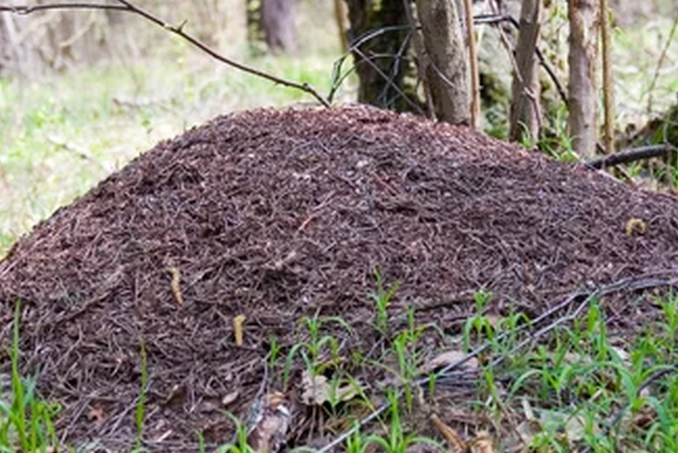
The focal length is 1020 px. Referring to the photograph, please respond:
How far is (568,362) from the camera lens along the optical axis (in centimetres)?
227

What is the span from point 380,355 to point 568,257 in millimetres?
614

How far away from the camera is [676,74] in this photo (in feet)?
20.5

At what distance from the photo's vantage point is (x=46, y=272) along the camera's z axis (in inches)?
106

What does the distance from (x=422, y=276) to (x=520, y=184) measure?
506mm

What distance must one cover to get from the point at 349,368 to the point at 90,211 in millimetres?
1006

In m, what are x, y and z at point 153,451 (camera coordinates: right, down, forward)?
(-0.39, 0.47, 2.15)

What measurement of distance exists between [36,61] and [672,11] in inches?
261

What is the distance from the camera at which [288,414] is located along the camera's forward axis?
2.21 metres

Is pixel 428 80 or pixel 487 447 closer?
pixel 487 447

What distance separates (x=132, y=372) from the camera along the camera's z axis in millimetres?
2372

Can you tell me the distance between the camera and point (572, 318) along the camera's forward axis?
2421 millimetres

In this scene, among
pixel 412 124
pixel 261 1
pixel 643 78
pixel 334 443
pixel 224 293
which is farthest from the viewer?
pixel 261 1

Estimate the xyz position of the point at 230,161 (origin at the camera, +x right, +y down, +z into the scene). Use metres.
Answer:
(-0.31, -0.18, 2.90)

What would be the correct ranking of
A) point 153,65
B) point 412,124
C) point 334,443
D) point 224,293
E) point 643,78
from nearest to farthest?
point 334,443 < point 224,293 < point 412,124 < point 643,78 < point 153,65

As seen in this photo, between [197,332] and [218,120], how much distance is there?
0.93 metres

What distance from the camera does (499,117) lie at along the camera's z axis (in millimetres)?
4359

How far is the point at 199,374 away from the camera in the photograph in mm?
2336

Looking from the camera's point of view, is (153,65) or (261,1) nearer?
(153,65)

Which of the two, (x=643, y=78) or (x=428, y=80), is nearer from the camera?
(x=428, y=80)

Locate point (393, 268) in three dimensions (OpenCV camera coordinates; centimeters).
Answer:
(14, 10, 256)

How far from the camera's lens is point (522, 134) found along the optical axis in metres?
3.71

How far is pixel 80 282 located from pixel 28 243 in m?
0.39
